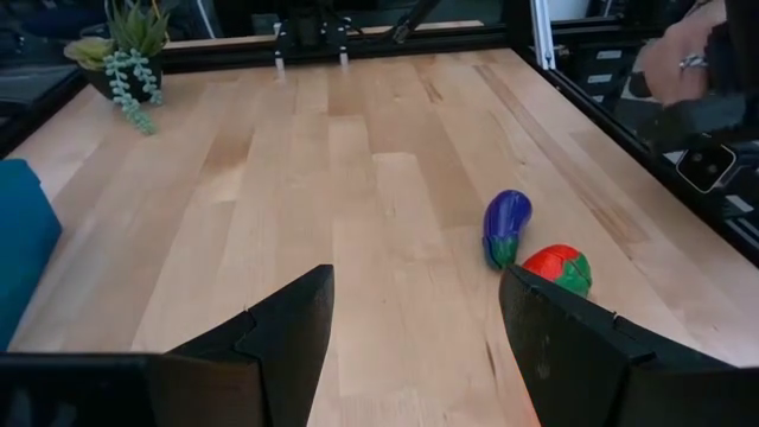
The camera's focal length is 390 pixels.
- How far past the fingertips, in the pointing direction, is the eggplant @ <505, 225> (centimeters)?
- That'd be 18.5 cm.
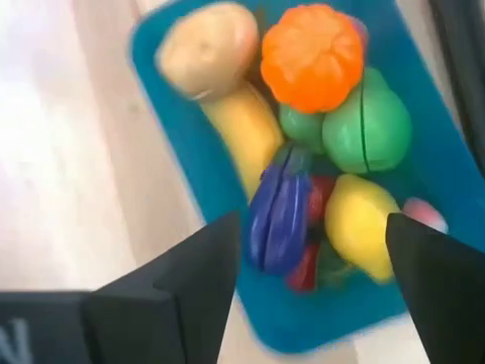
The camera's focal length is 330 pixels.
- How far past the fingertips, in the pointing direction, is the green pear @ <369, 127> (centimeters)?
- That'd be 6.9 cm.
